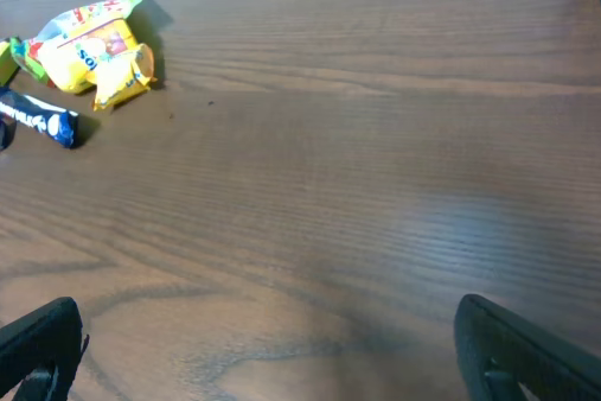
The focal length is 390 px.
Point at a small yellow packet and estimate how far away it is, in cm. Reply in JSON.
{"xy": [125, 74], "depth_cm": 36.3}
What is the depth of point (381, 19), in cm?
35.8
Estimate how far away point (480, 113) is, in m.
0.264
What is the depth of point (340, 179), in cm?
26.0
